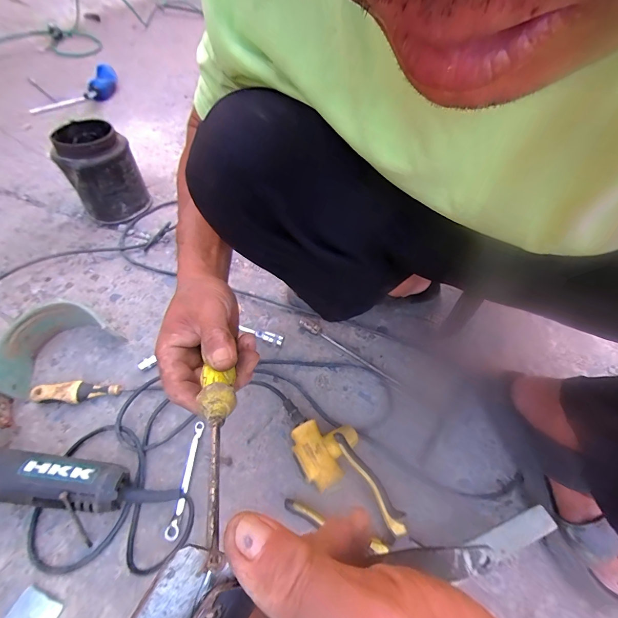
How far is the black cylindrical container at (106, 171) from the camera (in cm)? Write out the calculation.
Endpoints: (70, 121), (134, 216)
True size ≈ 25.0 cm
Size in the image = √((134 - 70)² + (216 - 121)²) = 115 px
Focal length ≈ 320 px
Depth = focal length × true size / size in the image = 320 × 25.0 / 115 = 69.6 cm
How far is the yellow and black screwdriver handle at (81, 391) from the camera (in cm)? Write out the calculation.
Endpoints: (29, 398), (121, 386)
True size ≈ 13.9 cm
Size in the image = √((121 - 29)² + (398 - 386)²) = 93 px
Depth = focal length × true size / size in the image = 320 × 13.9 / 93 = 47.8 cm
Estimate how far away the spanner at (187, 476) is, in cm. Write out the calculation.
Endpoints: (203, 422), (169, 541)
True size ≈ 16.7 cm
Size in the image = √((203 - 169)² + (541 - 422)²) = 124 px
Depth = focal length × true size / size in the image = 320 × 16.7 / 124 = 43.1 cm
